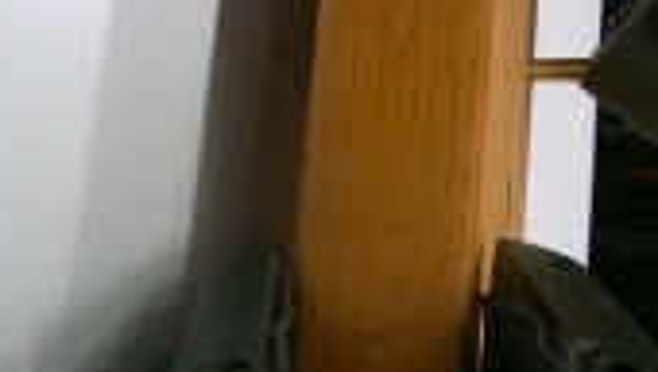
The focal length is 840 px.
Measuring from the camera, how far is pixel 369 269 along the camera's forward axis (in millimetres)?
91

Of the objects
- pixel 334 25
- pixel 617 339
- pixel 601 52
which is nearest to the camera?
pixel 617 339

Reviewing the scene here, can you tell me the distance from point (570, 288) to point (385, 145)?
2.5 cm

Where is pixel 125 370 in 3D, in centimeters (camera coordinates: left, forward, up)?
(2.2, 8.9, -2.0)

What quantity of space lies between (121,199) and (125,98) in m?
0.012

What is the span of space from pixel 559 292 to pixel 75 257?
51mm

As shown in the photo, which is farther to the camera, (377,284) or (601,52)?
(601,52)

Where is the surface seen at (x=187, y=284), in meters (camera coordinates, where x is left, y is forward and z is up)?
(0.016, 0.096, -0.011)

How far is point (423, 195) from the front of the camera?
92 millimetres

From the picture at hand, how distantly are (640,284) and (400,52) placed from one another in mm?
1721

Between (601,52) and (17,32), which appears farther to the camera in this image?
(601,52)

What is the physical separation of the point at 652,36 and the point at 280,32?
0.311ft

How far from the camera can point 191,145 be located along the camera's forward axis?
0.111m

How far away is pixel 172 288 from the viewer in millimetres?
97

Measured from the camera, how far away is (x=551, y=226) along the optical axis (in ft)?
1.236

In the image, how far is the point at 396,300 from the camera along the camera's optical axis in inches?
3.53

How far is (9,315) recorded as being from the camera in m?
0.080

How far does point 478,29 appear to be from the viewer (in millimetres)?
96

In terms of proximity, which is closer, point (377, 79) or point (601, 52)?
point (377, 79)

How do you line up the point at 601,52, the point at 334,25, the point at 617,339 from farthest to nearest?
the point at 601,52
the point at 334,25
the point at 617,339

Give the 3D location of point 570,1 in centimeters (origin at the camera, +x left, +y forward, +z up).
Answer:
(-11.7, 42.2, 8.8)

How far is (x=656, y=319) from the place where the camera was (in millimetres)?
1695
